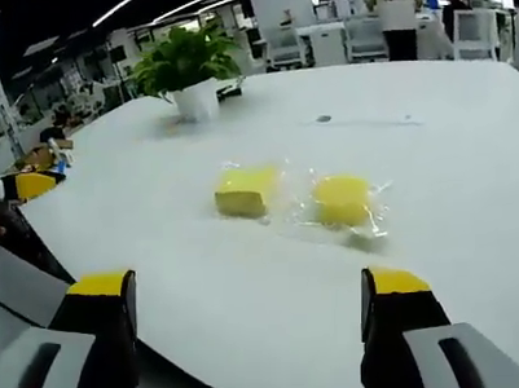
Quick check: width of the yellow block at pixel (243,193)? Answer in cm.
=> ~9.2 centimeters
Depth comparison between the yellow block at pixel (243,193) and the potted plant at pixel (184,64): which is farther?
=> the potted plant
